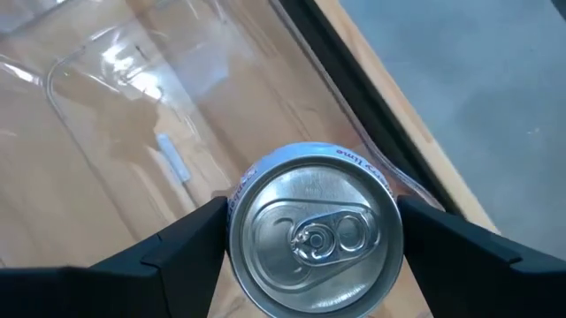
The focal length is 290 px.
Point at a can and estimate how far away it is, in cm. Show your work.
Position in the image: (315, 228)
Endpoints: (228, 229), (401, 229)
Span in the image = 401 - 228 = 173 px
True span ≈ 5.6 cm
Depth = focal length · true span / span in the image = 290 · 5.6 / 173 = 9.4 cm
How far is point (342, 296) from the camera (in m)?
0.093
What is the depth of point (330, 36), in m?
0.213
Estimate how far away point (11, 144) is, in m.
0.205
